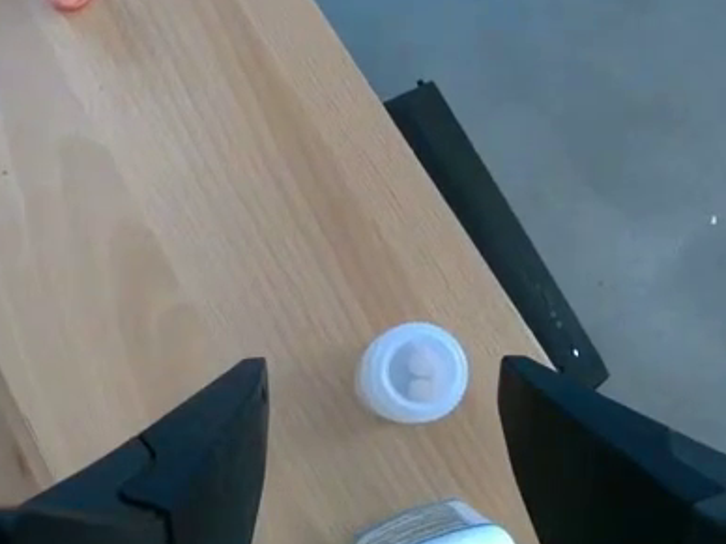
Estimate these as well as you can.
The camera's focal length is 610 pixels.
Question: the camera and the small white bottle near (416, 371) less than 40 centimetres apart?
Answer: Yes

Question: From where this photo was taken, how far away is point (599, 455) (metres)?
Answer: Roughly 0.075 metres from the viewpoint.

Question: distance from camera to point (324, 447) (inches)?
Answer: Its depth is about 9.5 inches.

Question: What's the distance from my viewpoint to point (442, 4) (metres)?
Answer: I'd say 1.432 metres.

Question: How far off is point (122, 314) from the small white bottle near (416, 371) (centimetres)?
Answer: Just about 12.8 centimetres.

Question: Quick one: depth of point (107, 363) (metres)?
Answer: I'd estimate 0.241 metres.

